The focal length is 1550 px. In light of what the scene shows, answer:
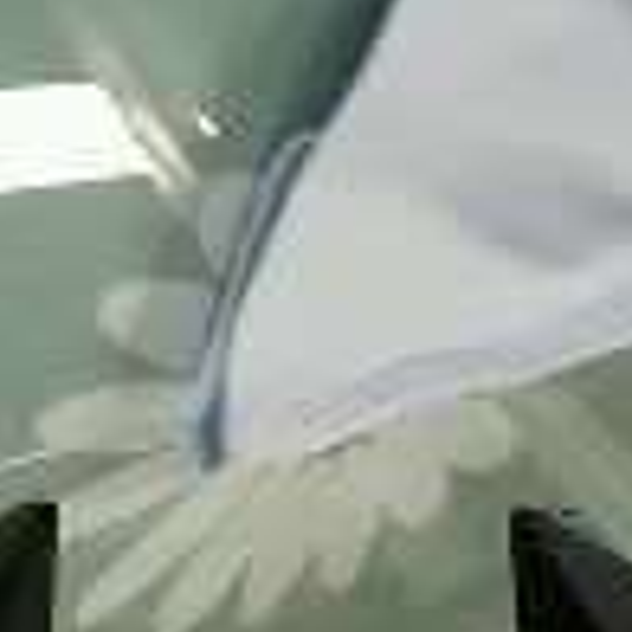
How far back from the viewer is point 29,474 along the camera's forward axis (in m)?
0.222

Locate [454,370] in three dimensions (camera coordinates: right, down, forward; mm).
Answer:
(24, 10, 273)

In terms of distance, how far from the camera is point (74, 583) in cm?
24.5

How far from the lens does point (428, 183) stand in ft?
0.775

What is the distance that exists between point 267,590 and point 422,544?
0.039m

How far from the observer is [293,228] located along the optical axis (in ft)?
0.733

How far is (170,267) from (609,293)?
0.346 ft

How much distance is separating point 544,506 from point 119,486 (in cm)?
12.2

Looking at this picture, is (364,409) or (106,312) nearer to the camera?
(106,312)

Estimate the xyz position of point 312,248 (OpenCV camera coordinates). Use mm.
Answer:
(0, -10, 229)

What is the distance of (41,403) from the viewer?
215 mm

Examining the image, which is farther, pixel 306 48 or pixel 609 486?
pixel 609 486

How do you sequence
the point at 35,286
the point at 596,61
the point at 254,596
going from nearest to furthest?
the point at 35,286 < the point at 596,61 < the point at 254,596

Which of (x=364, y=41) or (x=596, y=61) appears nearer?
(x=364, y=41)

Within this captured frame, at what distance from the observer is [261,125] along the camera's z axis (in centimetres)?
20.7

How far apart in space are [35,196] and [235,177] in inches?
1.20

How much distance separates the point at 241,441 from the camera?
0.245m

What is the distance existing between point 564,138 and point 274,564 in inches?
3.60

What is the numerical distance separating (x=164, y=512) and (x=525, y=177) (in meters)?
0.079

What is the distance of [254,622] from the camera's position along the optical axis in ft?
0.940

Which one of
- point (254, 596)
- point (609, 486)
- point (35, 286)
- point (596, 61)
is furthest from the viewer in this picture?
point (609, 486)

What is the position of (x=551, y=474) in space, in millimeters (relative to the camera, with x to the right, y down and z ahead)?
(49, 33, 322)

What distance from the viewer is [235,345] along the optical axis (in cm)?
23.1
